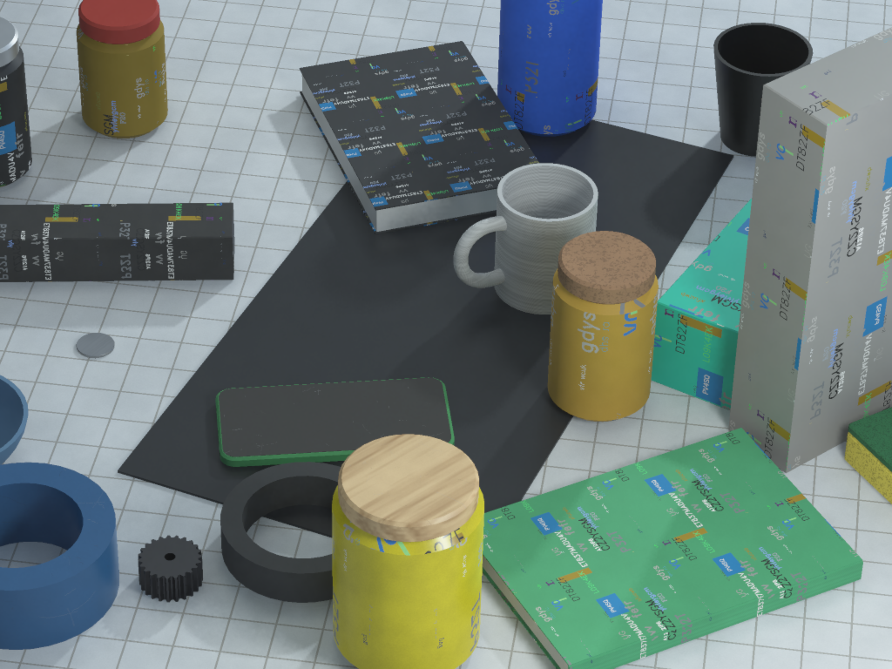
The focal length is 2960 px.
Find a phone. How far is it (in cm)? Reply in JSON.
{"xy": [326, 419], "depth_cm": 191.2}
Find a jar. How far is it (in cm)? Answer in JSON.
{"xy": [407, 555], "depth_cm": 167.0}
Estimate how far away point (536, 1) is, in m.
2.108
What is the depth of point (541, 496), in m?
1.846
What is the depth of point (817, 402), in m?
1.874
